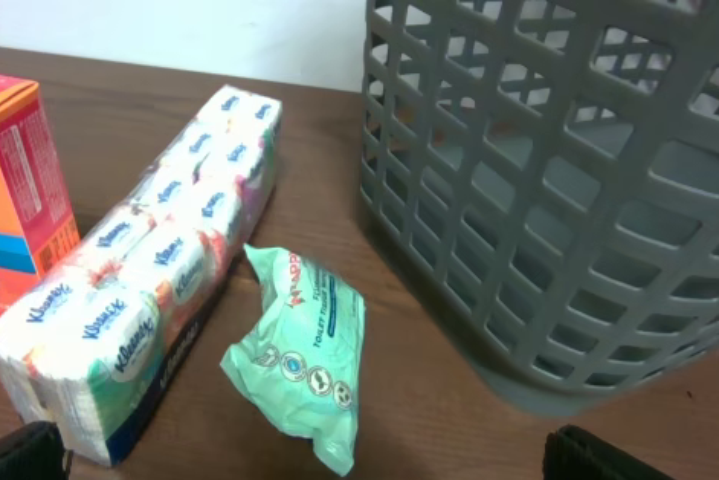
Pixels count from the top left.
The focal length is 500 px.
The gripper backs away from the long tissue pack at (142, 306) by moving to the right.
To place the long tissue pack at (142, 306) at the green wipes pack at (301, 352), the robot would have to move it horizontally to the right in the image.
